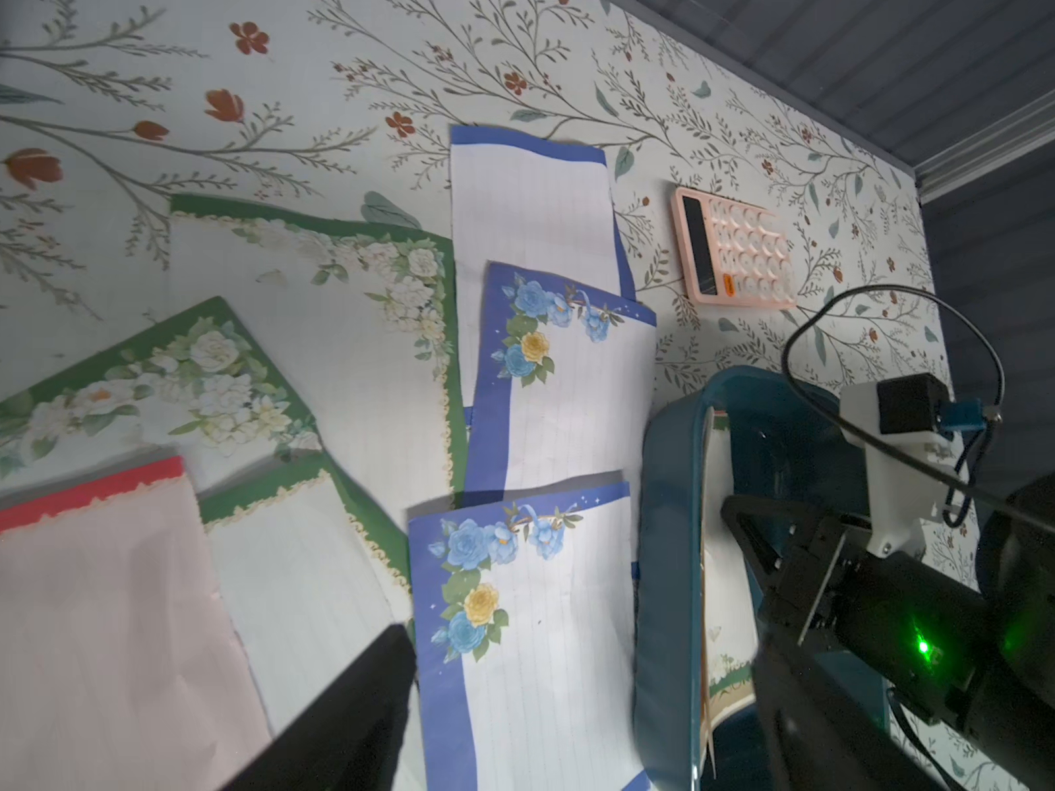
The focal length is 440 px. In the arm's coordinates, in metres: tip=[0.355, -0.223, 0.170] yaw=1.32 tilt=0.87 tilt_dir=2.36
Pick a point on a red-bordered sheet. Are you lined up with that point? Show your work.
Red-bordered sheet: pixel (72, 617)
Spot straight below the gripper: (432, 574)
Offset right in the picture ≈ -0.122 m
Offset up in the picture ≈ -0.008 m
Picture right, in the arm's axes = (cos(yaw), sin(yaw)) = (cos(1.32), sin(1.32)) = (0.248, 0.969)
Picture up, in the arm's axes = (-sin(yaw), cos(yaw)) = (-0.969, 0.248)
Move = offset right · picture right + offset up · picture up = -0.122 · (0.248, 0.969) + (-0.008) · (-0.969, 0.248) = (-0.023, -0.120) m
Goal = tip + move = (0.355, -0.223) + (-0.023, -0.120) = (0.332, -0.343) m
Length of the move = √((-0.023)² + (-0.120)²) = 0.122 m
Lined up (within 0.02 m)? 0.122 ≥ 0.02, so no
